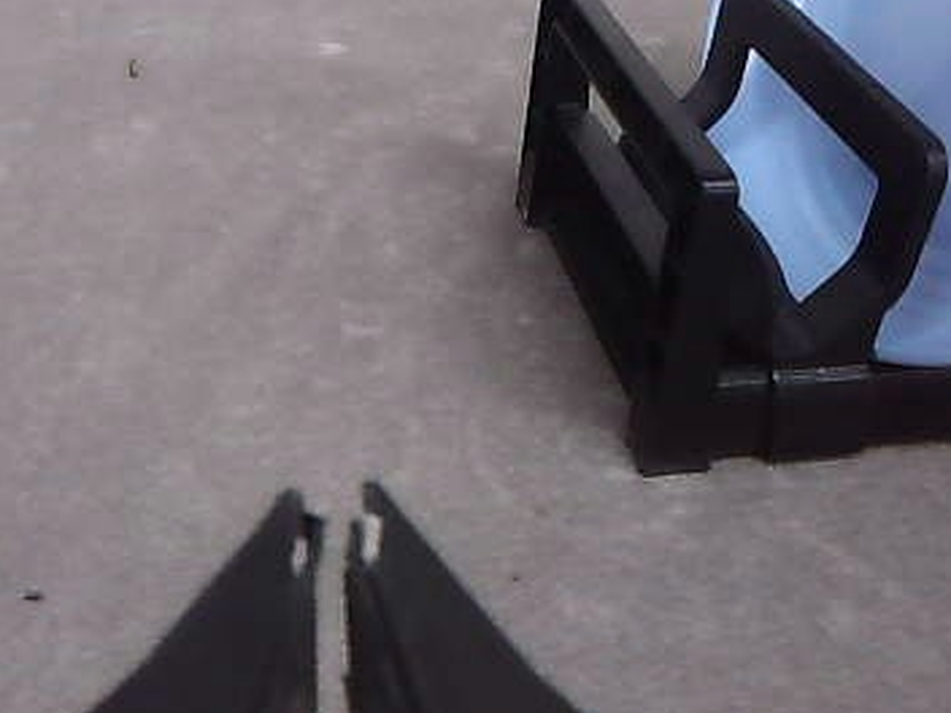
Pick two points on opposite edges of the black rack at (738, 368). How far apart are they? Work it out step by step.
Real size ≈ 10.1 cm
Edges: (819, 30), (858, 450)
Apparent size = √((858 − 819)² + (450 − 30)²) = 422 px
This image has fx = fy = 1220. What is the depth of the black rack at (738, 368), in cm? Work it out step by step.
Distance = focal length × real size / apparent size = 1220 × 10.1 / 422 = 29.2 cm
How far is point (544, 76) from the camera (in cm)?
35.4
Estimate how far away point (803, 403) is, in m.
0.283
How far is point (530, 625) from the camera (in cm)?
25.1
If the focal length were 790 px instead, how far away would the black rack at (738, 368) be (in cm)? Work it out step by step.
Distance = focal length × real size / apparent size = 790 × 10.1 / 422 = 18.9 cm
